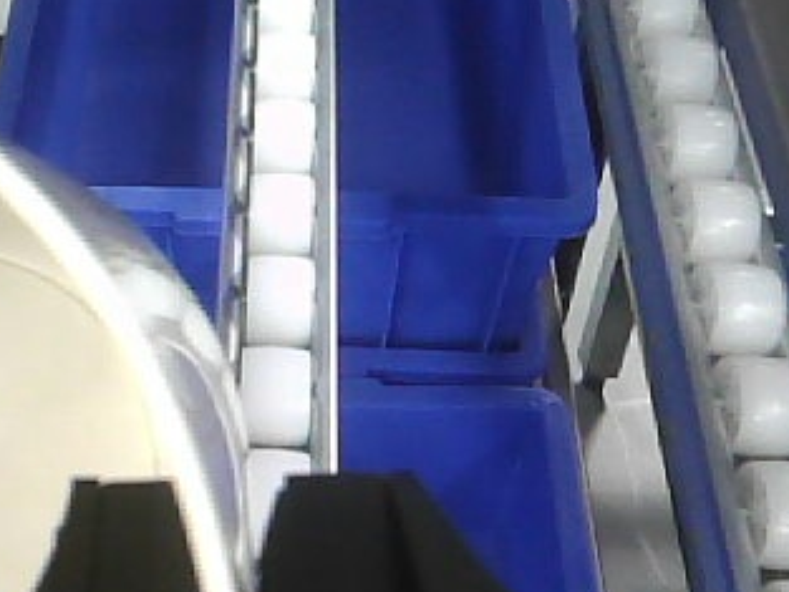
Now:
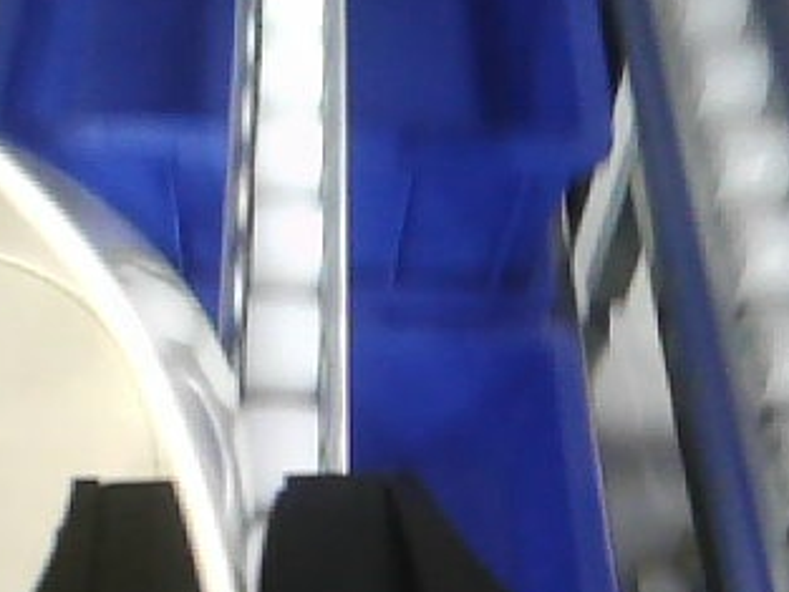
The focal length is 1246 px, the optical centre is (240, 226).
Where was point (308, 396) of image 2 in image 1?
[302, 444]
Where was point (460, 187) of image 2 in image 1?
[448, 247]
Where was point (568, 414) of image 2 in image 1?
[560, 477]
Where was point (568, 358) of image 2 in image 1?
[559, 422]
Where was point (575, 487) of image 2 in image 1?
[564, 545]
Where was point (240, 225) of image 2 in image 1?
[235, 273]
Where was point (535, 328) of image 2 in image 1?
[526, 391]
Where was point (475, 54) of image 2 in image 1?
[464, 120]
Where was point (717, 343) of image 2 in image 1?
[691, 390]
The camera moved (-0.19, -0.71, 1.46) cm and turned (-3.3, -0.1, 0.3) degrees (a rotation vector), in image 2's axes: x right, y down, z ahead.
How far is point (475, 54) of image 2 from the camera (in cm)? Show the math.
In image 1: (464, 120)
Lens distortion: small
Without the rotation = (464, 120) rotated by (3.3, 0.1, -0.3) degrees = (467, 46)
Disparity in x = 467 − 475 = -8 px, too small to triangulate
Depth by eye ≈ 88.3 cm
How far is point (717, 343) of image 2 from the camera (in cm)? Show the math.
In image 1: (691, 390)
Lens distortion: small
Without the rotation = (691, 390) rotated by (3.3, 0.1, -0.3) degrees = (691, 315)
Disparity in y = 315 − 343 = -28 px
Pixels from centre = 315 − 226 = 89 px
Depth = (focal length × move down − pixels from centre × move ahead) / disparity = (1246 × (-0.71) − 89 × 1.46) / (-28) = (-884.66 − 129.94) / (-28) = -1014.6 / (-28) = 36.2 cm
